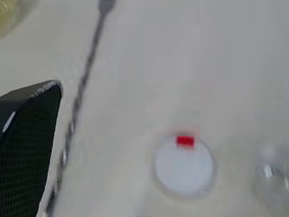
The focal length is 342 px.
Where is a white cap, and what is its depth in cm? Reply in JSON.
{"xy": [185, 166], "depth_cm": 21.3}
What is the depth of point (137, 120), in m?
0.24
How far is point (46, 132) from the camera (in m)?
0.09
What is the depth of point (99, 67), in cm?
27.1
